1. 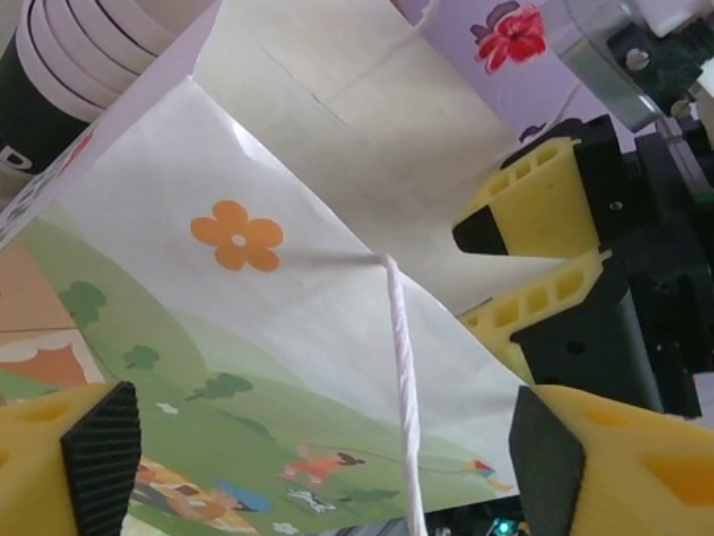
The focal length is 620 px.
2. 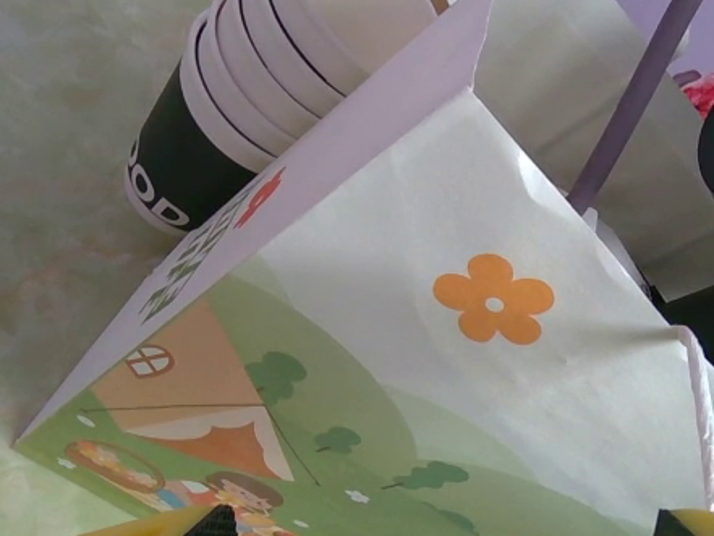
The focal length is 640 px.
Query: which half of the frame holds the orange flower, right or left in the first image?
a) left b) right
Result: a)
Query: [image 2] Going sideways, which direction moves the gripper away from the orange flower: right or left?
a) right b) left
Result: b)
